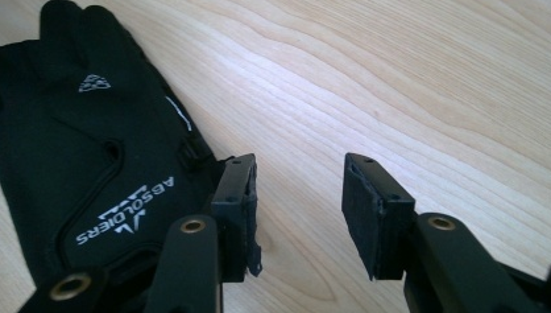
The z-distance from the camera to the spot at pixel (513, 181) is 161 mm.
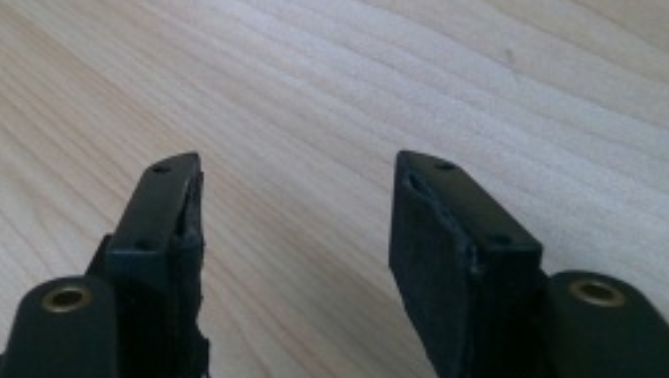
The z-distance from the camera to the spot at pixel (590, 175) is 146 mm.
